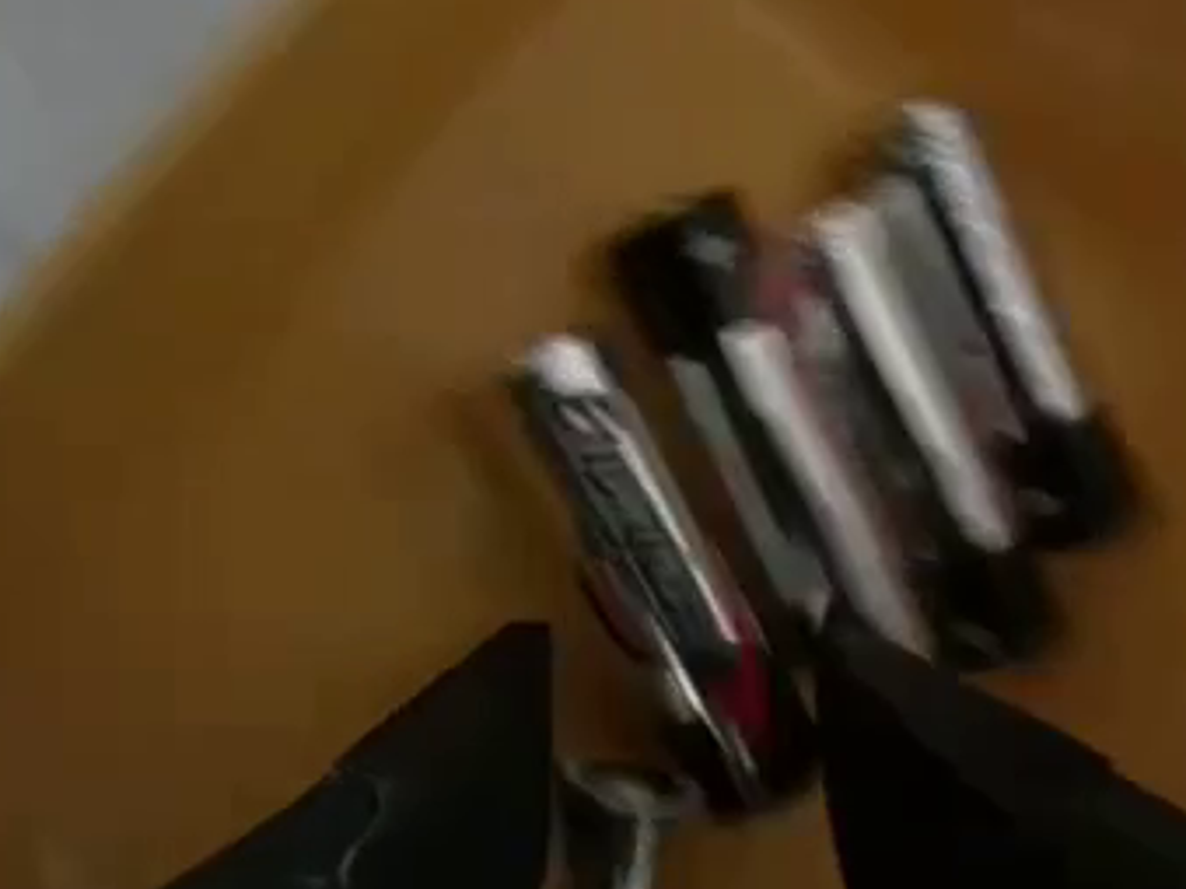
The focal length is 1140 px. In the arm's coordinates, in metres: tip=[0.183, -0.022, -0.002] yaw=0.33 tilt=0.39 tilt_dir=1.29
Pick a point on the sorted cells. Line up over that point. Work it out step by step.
Sorted cells: pixel (823, 477)
Going straight down, the gripper lands at: (686, 658)
Offset right in the image: about 0.011 m
Offset up in the image: about 0.017 m
Image right, in the arm's axes = (cos(yaw), sin(yaw)) = (cos(0.33), sin(0.33)) = (0.946, 0.324)
Image up, in the arm's axes = (-sin(yaw), cos(yaw)) = (-0.324, 0.946)
Move = offset right * image right + offset up * image up = 0.011 * (0.946, 0.324) + 0.017 * (-0.324, 0.946) = (0.005, 0.020) m
New position = tip + move = (0.183, -0.022) + (0.005, 0.020) = (0.188, -0.002) m
Length of the move = sqrt(0.005^2 + 0.020^2) = 0.021 m
Already lined up (within 0.02 m)? 0.021 >= 0.02, so no
